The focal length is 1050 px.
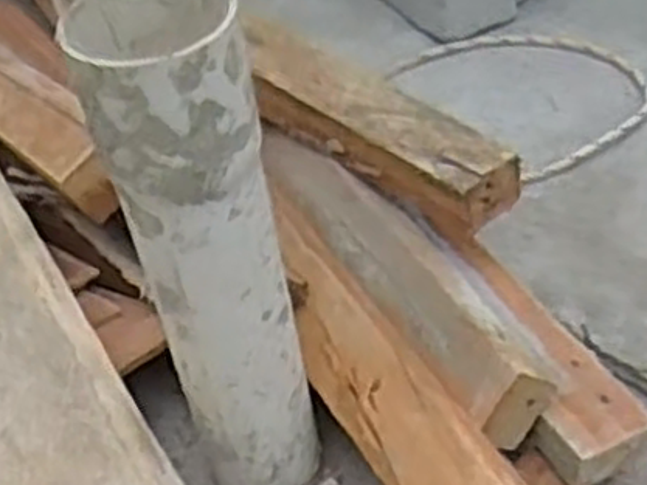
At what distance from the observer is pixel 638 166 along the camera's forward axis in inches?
35.30

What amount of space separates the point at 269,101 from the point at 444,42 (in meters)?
0.304

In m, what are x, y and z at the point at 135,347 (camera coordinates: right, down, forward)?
(-0.132, 0.075, 0.736)

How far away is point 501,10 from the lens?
1.067 meters

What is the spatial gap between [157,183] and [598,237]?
1.468 feet

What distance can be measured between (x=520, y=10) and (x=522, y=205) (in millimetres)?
304

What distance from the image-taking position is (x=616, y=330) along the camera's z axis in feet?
2.477

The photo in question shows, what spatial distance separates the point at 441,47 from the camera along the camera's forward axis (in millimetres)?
1057

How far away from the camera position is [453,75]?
3.306ft

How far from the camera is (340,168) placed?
2.546ft

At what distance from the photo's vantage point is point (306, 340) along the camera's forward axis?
691 mm

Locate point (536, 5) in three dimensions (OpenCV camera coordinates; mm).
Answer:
(219, -242, 1103)

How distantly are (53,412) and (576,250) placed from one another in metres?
0.433

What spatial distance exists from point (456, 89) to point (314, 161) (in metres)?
0.227

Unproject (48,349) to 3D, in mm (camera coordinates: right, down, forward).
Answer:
(-174, 68, 665)

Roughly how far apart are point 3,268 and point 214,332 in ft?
0.666

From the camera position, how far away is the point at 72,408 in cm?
63.1

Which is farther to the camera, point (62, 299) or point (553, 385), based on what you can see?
point (62, 299)

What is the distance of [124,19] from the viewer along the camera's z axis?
53.1 cm
